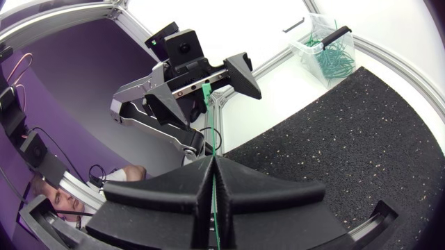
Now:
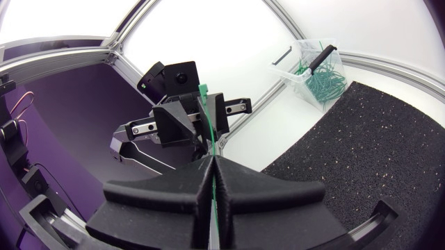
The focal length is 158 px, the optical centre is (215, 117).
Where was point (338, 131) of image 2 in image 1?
[339, 110]
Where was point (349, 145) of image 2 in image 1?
[348, 126]
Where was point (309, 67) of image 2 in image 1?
[321, 42]
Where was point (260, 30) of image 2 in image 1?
out of view
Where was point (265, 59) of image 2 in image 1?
[275, 25]
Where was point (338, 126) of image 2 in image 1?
[340, 105]
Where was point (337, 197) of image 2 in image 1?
[330, 174]
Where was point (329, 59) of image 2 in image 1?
[341, 39]
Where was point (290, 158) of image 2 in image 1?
[289, 126]
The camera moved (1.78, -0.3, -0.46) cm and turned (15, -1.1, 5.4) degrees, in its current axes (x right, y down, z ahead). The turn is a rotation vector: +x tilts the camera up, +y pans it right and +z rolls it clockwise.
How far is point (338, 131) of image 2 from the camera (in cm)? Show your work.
In image 1: (339, 110)
Lens distortion: too large to triangulate
Depth ≈ 32.5 cm
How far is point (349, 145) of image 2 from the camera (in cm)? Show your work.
In image 1: (348, 126)
Lens distortion: too large to triangulate
Depth ≈ 27.2 cm
